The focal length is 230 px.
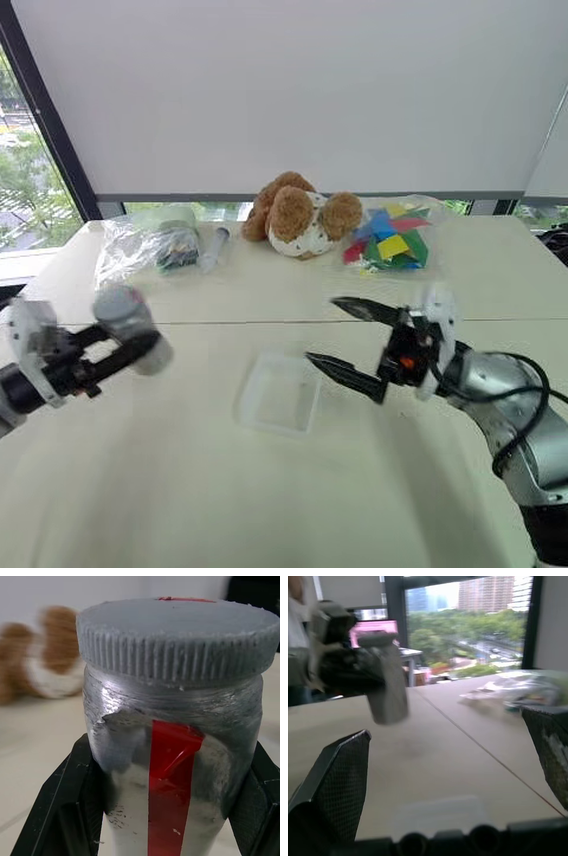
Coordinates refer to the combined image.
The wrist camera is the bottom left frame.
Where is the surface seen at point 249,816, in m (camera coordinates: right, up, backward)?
(0.031, -0.028, -0.064)

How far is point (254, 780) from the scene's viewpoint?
62mm

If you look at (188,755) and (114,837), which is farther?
(114,837)

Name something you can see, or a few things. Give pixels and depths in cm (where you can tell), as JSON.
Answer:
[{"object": "silvery-grey jar", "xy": [173, 768], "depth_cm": 5.7}, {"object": "ribbed grey lid", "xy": [179, 638]}]

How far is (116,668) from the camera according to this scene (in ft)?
0.173

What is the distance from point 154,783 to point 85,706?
2.8 cm

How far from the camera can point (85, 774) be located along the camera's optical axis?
2.50 inches

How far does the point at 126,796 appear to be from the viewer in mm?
65

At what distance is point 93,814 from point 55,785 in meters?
0.015

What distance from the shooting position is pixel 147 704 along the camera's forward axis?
0.177 ft

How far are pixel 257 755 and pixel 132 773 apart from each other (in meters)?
0.039

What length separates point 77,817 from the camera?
0.060 m

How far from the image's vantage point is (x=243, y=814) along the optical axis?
67 millimetres

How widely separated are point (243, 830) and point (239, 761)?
0.075 ft

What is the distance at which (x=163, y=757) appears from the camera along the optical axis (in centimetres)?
5.6

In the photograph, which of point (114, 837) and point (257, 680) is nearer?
point (257, 680)

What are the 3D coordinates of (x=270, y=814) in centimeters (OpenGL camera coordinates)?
(3.3, -2.5, -5.7)
